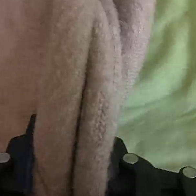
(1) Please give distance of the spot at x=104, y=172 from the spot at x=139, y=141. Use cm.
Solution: about 5.9 cm
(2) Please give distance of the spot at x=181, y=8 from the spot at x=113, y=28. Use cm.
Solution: about 6.5 cm
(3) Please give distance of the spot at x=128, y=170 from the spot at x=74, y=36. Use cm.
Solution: about 6.1 cm
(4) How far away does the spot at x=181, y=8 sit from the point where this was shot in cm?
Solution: about 11.8 cm
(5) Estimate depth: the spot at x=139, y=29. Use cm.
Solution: about 10.1 cm
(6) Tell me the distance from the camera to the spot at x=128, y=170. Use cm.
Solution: about 8.1 cm
